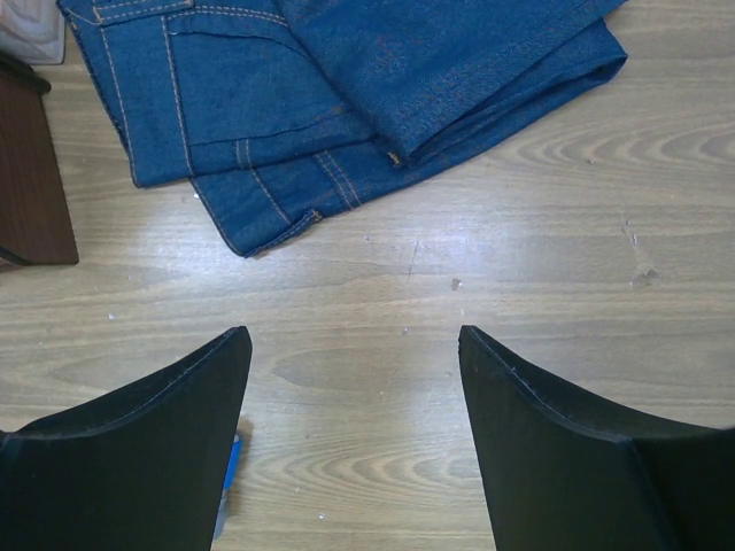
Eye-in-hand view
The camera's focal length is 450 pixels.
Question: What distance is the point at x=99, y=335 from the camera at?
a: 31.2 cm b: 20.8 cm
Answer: a

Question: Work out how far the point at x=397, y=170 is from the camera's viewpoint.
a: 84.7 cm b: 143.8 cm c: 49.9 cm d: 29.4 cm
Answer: d

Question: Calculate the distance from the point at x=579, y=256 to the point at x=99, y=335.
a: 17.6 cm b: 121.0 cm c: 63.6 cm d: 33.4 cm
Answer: d

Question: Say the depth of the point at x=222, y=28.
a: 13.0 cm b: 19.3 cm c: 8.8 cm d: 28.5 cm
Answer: d

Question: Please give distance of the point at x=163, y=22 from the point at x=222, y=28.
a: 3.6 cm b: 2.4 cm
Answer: a

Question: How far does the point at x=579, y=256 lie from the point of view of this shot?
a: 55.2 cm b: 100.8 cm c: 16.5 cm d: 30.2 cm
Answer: d

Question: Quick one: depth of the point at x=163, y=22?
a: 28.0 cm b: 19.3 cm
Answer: a

